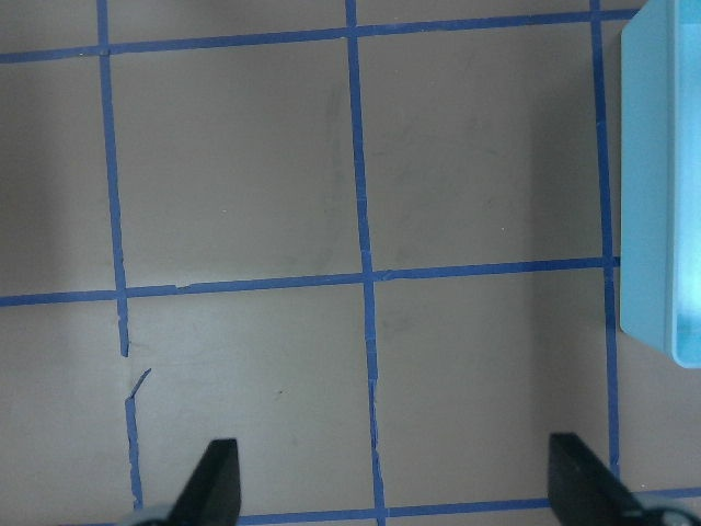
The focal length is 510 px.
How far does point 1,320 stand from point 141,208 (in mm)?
185

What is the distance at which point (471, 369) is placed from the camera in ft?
1.676

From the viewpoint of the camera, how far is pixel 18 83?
50.2 cm

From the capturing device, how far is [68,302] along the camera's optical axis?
20.19 inches

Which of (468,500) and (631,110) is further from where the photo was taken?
(468,500)

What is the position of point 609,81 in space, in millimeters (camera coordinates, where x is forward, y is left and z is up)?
(496, -250, 177)

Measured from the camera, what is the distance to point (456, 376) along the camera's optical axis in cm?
51.1

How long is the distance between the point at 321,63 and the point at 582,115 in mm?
260

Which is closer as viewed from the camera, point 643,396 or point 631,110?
point 631,110

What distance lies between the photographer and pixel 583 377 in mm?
510

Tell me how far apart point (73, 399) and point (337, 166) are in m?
0.358

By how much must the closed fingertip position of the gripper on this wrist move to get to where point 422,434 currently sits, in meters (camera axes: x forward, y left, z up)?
(0.354, -0.058, -0.115)

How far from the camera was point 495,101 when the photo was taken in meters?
0.498

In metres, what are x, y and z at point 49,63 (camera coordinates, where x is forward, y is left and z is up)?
(0.501, 0.300, 0.198)

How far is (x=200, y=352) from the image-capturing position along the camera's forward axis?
0.514 m

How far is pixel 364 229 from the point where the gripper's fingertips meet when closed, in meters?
0.357

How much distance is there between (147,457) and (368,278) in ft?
0.954

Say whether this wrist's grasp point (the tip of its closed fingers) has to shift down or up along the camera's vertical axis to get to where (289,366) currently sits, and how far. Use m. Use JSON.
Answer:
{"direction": "down", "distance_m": 0.047}

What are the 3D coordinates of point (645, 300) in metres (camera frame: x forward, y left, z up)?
(0.451, -0.260, -0.033)

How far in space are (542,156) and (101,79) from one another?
1.447 ft

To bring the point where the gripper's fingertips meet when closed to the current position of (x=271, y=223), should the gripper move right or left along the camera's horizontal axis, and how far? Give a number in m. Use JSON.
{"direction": "left", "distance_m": 0.093}

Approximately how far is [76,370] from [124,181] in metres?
0.198

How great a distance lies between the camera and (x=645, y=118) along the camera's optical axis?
0.448 metres

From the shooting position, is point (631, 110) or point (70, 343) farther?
point (70, 343)

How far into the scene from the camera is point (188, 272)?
0.510 metres
